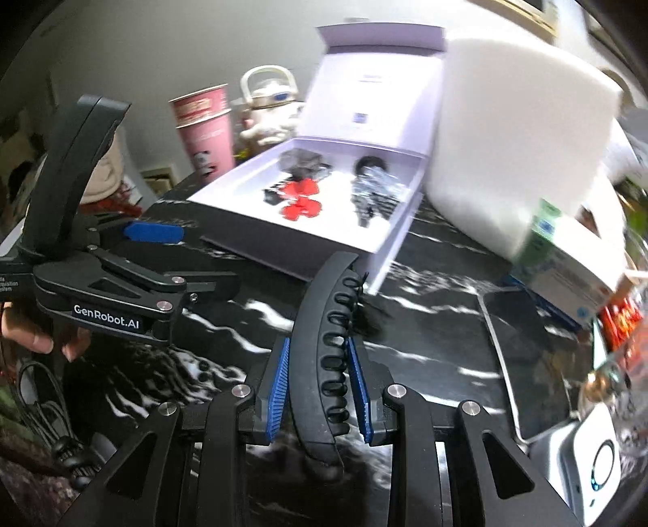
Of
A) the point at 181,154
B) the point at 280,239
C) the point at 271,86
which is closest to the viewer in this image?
the point at 280,239

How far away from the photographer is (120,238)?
0.479ft

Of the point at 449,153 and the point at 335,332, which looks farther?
the point at 449,153

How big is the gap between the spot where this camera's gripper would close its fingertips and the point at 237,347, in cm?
9.4

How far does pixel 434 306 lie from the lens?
20.4cm

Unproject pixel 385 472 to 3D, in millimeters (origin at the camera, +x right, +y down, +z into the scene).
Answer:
(42, 125, 120)

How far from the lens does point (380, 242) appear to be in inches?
7.00

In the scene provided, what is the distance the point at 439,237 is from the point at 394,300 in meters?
0.115

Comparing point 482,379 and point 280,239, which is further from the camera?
point 280,239

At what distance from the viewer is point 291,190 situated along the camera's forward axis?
0.287m

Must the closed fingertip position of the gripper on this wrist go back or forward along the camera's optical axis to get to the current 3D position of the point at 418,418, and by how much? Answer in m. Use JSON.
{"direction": "back", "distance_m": 0.068}

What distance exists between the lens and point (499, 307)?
186 millimetres

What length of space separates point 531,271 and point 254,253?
285mm

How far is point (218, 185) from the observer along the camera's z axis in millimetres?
283

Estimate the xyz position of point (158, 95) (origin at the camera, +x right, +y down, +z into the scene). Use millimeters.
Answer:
(-605, -684, 607)

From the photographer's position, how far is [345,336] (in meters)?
0.120

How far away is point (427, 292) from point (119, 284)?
22.9cm

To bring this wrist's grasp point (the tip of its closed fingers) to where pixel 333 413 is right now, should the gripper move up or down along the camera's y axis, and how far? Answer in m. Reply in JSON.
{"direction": "down", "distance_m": 0.024}

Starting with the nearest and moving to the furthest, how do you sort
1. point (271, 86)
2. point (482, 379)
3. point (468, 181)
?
point (482, 379)
point (468, 181)
point (271, 86)

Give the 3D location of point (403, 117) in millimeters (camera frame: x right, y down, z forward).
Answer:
(123, -232, 295)

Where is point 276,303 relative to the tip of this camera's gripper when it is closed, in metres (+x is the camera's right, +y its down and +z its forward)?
(-0.039, -0.012, 0.090)

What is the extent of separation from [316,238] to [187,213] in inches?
10.74

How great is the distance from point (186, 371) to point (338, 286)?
147 millimetres

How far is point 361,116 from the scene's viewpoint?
32.2 centimetres

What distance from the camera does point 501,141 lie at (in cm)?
18.1

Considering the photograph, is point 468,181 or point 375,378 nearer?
point 375,378

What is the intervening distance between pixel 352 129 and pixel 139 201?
89.0 centimetres
